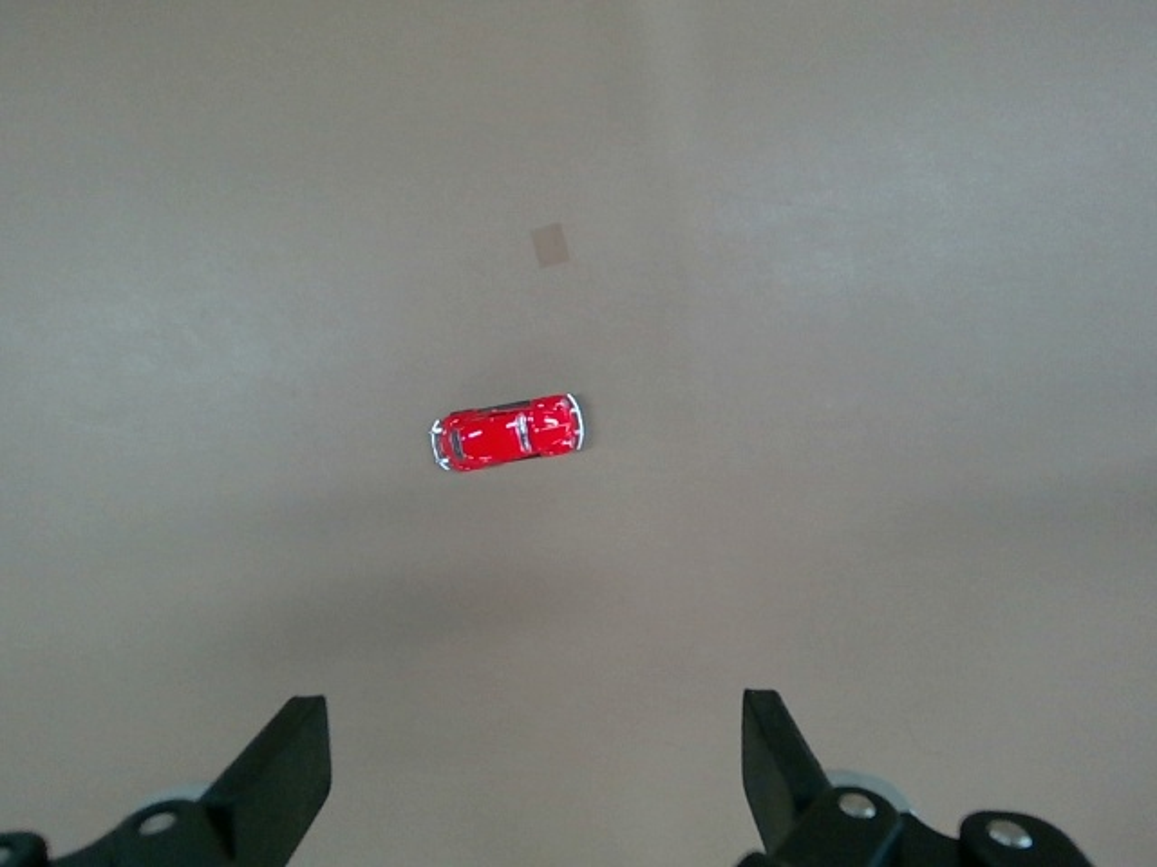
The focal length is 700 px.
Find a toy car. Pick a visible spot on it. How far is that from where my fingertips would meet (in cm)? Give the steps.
Where the fingertips would meet: pixel (540, 706), depth ≈ 16.4 cm
Toy car: pixel (545, 425), depth ≈ 52.0 cm
Forward = object depth − fingertip depth = 52.0 − 16.4 = 35.6 cm
Right of the fingertips ≈ -1.9 cm
Down from the fingertips ≈ -7.4 cm
Straight-line distance = √(forward² + right² + down²) = √(35.6² + (-1.9)² + (-7.4)²) = 36.4 cm
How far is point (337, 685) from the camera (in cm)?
58.7
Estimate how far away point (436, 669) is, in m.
0.581
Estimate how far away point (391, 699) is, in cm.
58.7
